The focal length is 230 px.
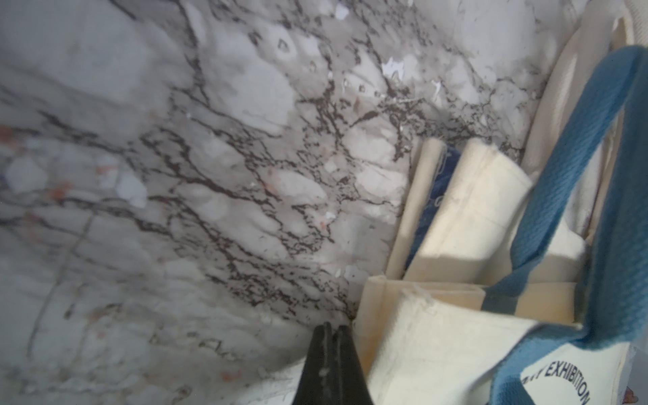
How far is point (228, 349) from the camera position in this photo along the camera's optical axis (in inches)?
3.19

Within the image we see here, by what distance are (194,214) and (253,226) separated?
0.018 meters

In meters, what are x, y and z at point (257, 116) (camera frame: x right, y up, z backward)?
(-0.023, 0.028, -0.077)

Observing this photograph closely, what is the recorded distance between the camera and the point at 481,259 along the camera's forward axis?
0.347 ft

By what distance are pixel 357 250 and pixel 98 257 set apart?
3.39 inches

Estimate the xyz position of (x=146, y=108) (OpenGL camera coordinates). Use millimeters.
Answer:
(-51, 26, -63)

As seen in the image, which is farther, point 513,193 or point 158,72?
point 513,193

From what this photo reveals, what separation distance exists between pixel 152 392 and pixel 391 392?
83 millimetres

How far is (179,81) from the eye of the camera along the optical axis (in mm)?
66

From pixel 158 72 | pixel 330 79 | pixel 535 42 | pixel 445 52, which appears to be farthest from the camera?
pixel 535 42

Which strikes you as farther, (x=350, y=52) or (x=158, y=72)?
(x=350, y=52)

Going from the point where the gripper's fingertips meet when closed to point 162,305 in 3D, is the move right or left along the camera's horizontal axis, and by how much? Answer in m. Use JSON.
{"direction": "left", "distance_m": 0.051}

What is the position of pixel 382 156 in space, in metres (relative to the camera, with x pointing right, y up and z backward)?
(0.025, 0.021, -0.101)

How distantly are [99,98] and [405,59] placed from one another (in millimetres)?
109

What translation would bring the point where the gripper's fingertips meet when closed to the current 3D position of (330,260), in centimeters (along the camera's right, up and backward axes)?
(0.1, 2.9, 0.0)

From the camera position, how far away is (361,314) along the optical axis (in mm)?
91

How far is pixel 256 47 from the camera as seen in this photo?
7.4cm

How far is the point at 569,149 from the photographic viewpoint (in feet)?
0.330

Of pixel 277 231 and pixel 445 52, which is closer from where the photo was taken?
pixel 277 231

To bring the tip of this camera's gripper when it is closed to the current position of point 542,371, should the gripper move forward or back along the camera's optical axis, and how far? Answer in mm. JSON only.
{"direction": "forward", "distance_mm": 58}

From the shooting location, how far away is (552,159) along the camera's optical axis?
10.4 cm

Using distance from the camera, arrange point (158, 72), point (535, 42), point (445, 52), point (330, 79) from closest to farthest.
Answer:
1. point (158, 72)
2. point (330, 79)
3. point (445, 52)
4. point (535, 42)

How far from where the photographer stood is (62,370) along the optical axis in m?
0.062

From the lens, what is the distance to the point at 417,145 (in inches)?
4.32

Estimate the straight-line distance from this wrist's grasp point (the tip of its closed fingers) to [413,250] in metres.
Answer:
0.051

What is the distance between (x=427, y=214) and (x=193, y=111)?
97 mm

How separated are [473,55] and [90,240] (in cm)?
17.5
